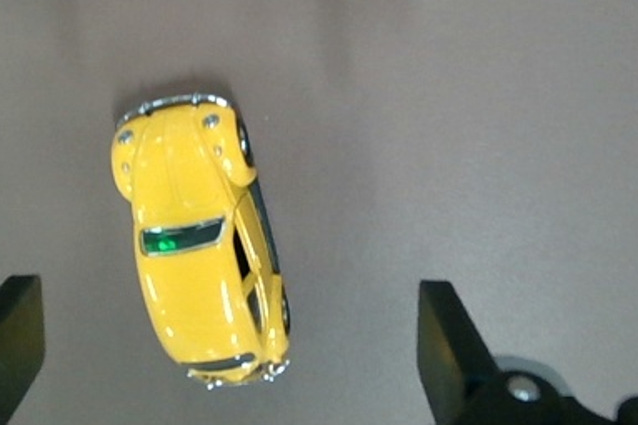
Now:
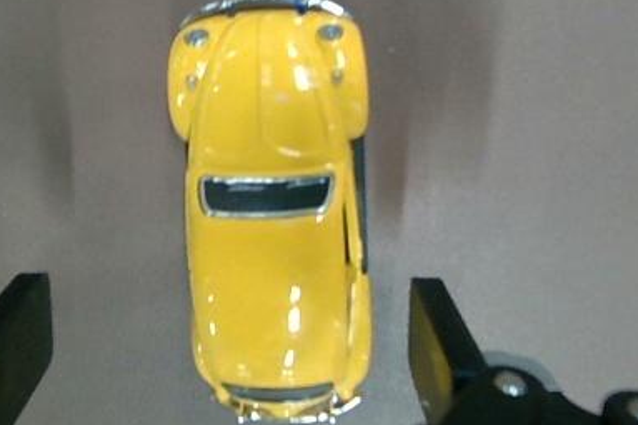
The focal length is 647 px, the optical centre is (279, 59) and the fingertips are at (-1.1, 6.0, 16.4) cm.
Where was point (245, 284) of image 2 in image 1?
[180, 298]
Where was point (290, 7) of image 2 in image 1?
[187, 103]
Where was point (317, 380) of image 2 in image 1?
[239, 352]
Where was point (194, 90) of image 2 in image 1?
[128, 172]
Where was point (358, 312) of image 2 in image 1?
[268, 303]
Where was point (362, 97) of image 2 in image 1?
[240, 160]
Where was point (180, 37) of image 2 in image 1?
[116, 137]
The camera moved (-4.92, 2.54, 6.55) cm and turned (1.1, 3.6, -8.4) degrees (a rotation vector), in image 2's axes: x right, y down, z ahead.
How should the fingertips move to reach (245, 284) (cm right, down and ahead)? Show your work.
Same point in image 1: (180, 298)
Lens distortion: small
Without the rotation = (180, 298) rotated by (-1.1, -3.6, 8.4) degrees = (102, 295)
Shift in x = 102 − 245 = -143 px
Pixels from centre = 102 − 279 = -177 px
Depth = (focal length × move right − pixels from centre × move ahead) / shift = (647 × (-4.92) − (-177) × 6.55) / (-143) = (-3183.24 − (-1159.35)) / (-143) = -2023.89 / (-143) = 14.2 cm
Right of the camera = (x − centre x) × depth / focal length = (245 − 279) × 14.2 / 647 = -0.7 cm
Down from the camera = (y − centre y) × depth / focal length = (284 − 59) × 14.2 / 647 = 4.9 cm
Offset = (right, down, depth) − fingertips = (-0.7, 4.9, 14.2) − (-1.1, 6.0, 16.4) = (0.4, -1.1, -2.2) cm
Between the fingers? maybe
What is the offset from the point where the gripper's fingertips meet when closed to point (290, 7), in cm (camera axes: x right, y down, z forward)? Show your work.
Same point in image 1: (187, 103)
Lens distortion: small
Without the rotation = (187, 103) rotated by (-1.1, -3.6, 8.4) degrees = (139, 99)
Shift in x = 139 − 290 = -151 px
Pixels from centre = 139 − 279 = -140 px
Depth = (focal length × move right − pixels from centre × move ahead) / shift = (647 × (-4.92) − (-140) × 6.55) / (-151) = (-3183.24 − (-917)) / (-151) = -2266.24 / (-151) = 15.0 cm
Right of the camera = (x − centre x) × depth / focal length = (290 − 279) × 15.0 / 647 = 0.3 cm
Down from the camera = (y − centre y) × depth / focal length = (7 − 59) × 15.0 / 647 = -1.2 cm
Offset = (right, down, depth) − fingertips = (0.3, -1.2, 15.0) − (-1.1, 6.0, 16.4) = (1.4, -7.2, -1.4) cm
Between the fingers? no
